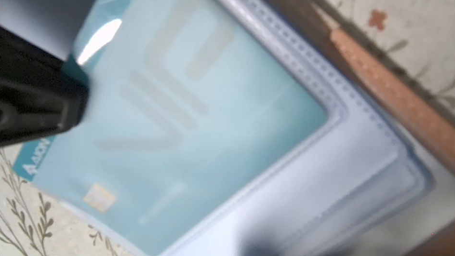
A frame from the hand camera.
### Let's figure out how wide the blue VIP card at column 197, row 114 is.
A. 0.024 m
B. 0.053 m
B.

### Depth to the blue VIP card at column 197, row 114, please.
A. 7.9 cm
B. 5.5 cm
A.

